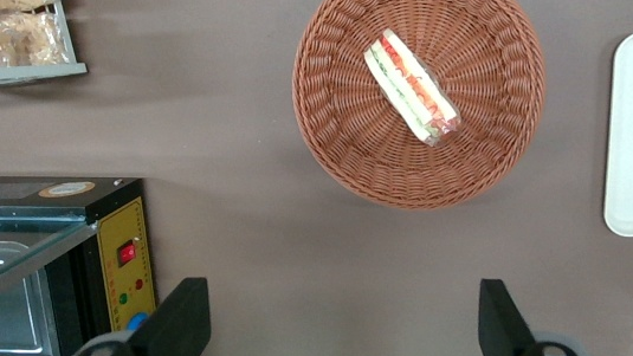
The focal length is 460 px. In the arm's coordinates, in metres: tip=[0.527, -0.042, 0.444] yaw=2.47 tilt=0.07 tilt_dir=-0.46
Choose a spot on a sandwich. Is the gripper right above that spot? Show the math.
Sandwich: at (411, 88)
Spot straight below the gripper: (394, 118)
Error right in the image ≈ 0.022 m
Error up in the image ≈ 0.045 m
Image right, in the arm's axes = (cos(yaw), sin(yaw)) = (cos(2.47), sin(2.47)) = (-0.783, 0.622)
Image up, in the arm's axes = (-sin(yaw), cos(yaw)) = (-0.622, -0.783)
Move = error right × image right + error up × image up = 0.022 × (-0.783, 0.622) + 0.045 × (-0.622, -0.783) = (-0.045, -0.022) m
Target = tip + move = (0.527, -0.042) + (-0.045, -0.022) = (0.482, -0.064) m
Distance to move = √((-0.045)² + (-0.022)²) = 0.050 m
Lined up (within 0.02 m)? 0.050 ≥ 0.02, so no
